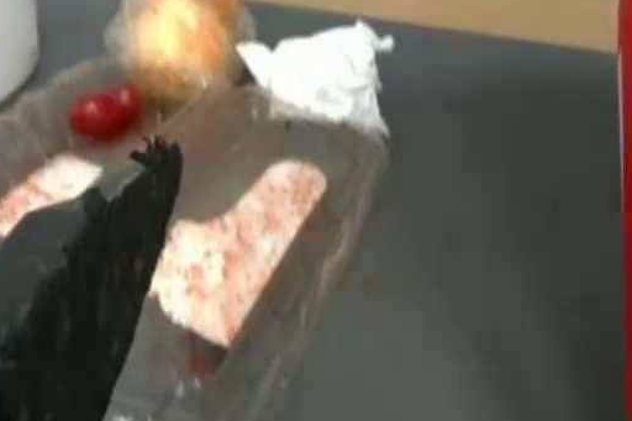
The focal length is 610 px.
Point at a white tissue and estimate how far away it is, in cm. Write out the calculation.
Pixel: (322, 74)
Endpoints: (248, 68), (378, 78)
Apparent size = √((378 − 248)² + (78 − 68)²) = 130 px
Physical size ≈ 9.5 cm
Depth = focal length × physical size / apparent size = 610 × 9.5 / 130 = 44.6 cm
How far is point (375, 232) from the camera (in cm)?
32.6
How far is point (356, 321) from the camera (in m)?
0.279
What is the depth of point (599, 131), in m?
0.401
